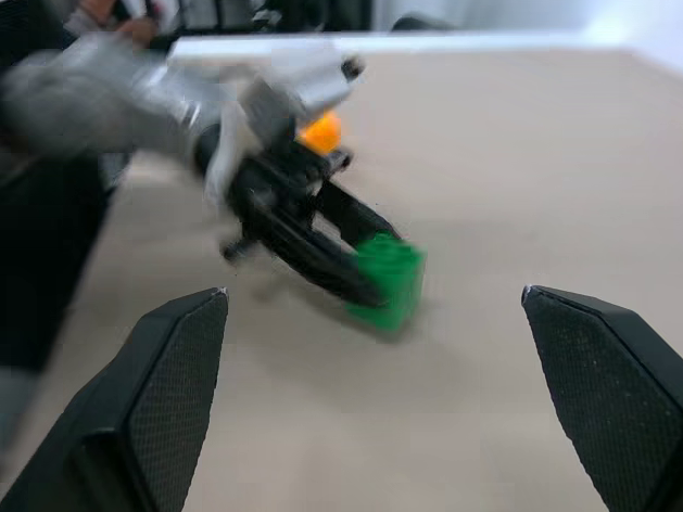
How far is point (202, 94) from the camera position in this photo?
0.251 metres

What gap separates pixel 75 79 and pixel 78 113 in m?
0.019

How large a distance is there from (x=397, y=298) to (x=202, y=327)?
15.3 cm

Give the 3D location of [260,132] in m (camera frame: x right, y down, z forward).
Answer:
(-0.044, -0.067, 0.233)

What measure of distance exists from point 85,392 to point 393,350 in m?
0.188

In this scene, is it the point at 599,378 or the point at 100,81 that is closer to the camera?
the point at 599,378

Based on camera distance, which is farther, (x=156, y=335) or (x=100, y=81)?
(x=100, y=81)

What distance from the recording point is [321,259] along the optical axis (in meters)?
0.221

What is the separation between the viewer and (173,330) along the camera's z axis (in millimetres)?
73

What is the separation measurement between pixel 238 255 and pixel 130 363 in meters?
0.193

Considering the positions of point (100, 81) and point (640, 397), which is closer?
point (640, 397)

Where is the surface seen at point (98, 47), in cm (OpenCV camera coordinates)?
(-14.7, -12.6, 25.4)

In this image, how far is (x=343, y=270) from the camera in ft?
0.719

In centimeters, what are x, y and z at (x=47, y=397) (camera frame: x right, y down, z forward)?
(-14.9, 7.2, 21.2)

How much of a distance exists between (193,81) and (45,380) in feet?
0.613

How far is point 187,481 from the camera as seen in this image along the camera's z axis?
74 mm

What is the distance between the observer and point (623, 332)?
0.238 feet

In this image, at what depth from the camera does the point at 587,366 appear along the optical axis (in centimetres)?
7.9

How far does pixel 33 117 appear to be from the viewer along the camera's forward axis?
10.11 inches

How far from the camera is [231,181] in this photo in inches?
9.23

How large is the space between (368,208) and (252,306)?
9.5 cm
